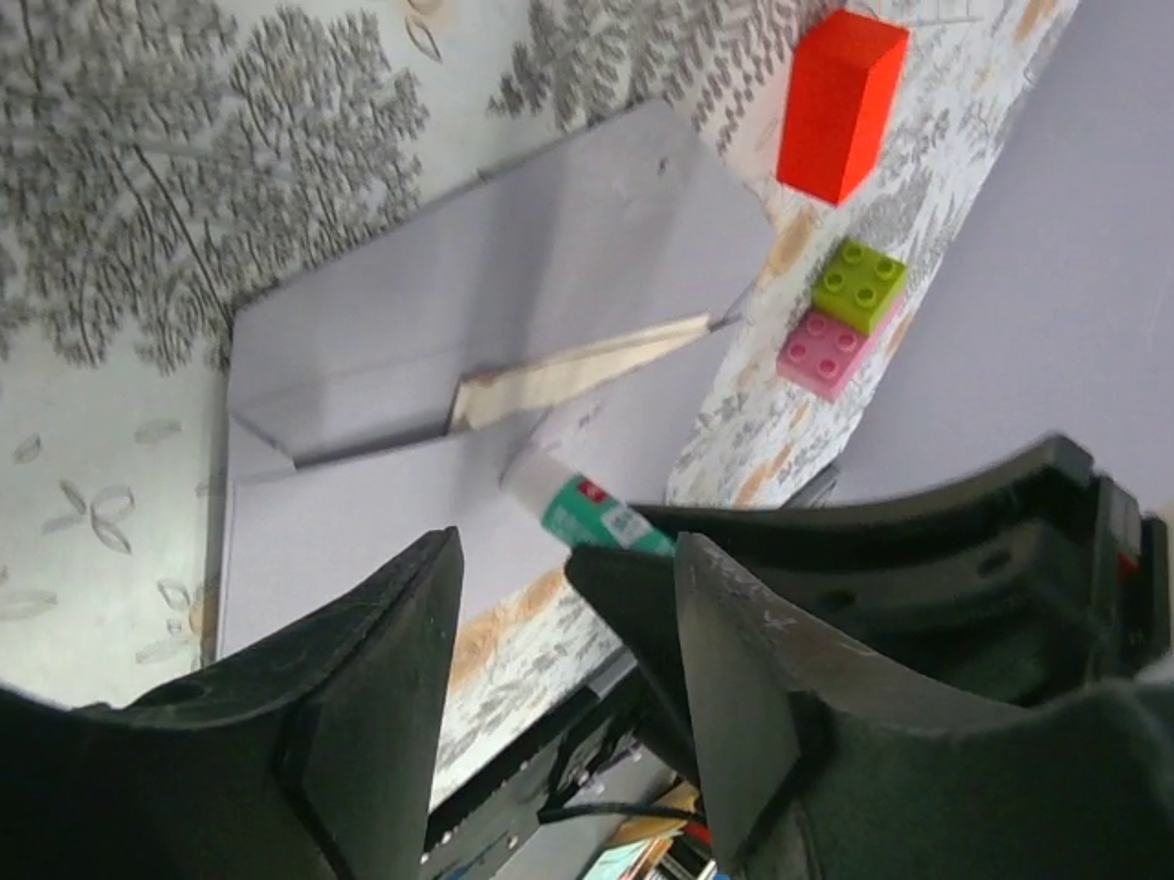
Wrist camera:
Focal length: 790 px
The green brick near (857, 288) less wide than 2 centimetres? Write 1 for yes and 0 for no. 0
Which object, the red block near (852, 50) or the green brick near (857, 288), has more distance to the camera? green brick
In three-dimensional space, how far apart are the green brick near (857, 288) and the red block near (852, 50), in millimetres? 150
